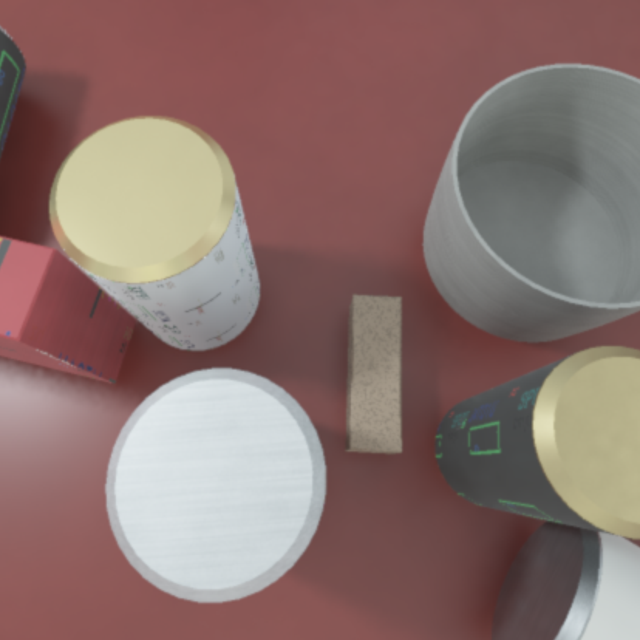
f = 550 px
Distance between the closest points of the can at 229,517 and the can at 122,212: 34 mm
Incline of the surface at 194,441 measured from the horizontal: 0 deg
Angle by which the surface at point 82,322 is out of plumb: 0 deg
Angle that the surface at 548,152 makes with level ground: 86 deg
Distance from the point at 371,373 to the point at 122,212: 139 mm
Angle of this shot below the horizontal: 75 deg
